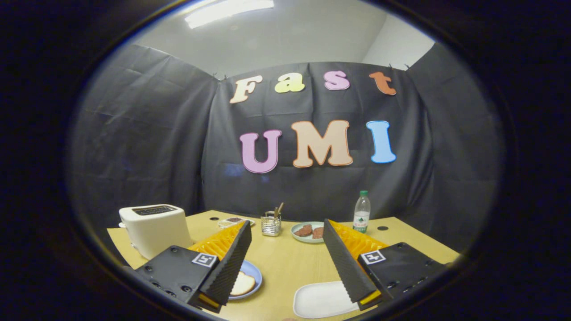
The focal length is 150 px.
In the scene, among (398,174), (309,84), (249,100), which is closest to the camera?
(398,174)

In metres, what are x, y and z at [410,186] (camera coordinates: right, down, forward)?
(0.782, 0.152, 0.697)

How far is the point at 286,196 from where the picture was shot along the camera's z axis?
948mm

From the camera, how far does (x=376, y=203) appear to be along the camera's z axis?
0.759 metres

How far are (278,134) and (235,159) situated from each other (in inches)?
15.28

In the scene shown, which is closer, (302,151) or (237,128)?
(302,151)

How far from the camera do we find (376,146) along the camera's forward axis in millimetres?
826

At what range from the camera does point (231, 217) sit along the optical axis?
799 mm

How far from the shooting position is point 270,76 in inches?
43.46

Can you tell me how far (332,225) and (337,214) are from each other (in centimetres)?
82.2

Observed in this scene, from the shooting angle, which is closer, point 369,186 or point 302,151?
point 369,186

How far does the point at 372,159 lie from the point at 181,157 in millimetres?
1325

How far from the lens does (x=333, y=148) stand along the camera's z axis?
0.906 m

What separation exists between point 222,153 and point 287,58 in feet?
4.021

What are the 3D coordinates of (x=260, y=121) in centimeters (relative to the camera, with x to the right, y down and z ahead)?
(-22.0, -38.7, 106.0)

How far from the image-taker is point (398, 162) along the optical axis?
75.2 centimetres

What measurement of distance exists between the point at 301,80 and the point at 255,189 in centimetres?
106.3

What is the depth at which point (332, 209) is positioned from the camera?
0.863 m

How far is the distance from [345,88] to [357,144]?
531 millimetres

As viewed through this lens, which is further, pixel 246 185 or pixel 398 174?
pixel 246 185

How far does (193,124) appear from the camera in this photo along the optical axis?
0.964 meters

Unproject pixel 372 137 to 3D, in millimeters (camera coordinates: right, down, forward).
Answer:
(553, -217, 846)

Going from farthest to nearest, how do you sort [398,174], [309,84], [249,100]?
[249,100] → [309,84] → [398,174]
